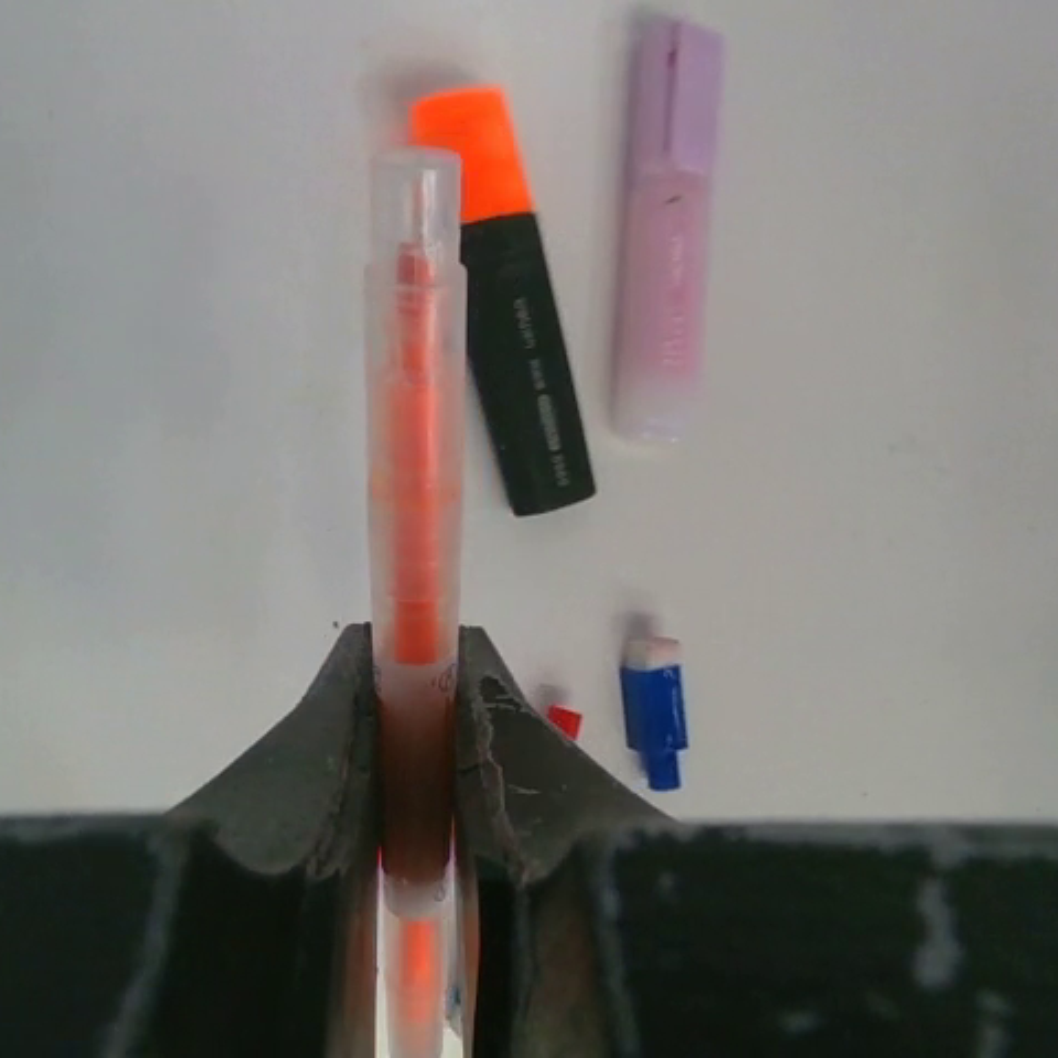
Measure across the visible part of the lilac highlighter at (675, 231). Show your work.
True size ~ 2.3 cm
Edges: (625, 228), (708, 234)
Size in the image = sqrt((708 - 625)**2 + (234 - 228)**2) = 83 px
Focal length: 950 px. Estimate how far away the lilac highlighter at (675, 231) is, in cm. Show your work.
Distance = focal length * true size / size in the image = 950 * 2.3 / 83 = 26.3 cm
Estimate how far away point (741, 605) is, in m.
0.28
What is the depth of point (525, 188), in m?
0.23
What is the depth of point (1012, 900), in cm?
3.3
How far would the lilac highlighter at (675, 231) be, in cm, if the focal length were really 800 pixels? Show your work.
Distance = focal length * true size / size in the image = 800 * 2.3 / 83 = 22.2 cm
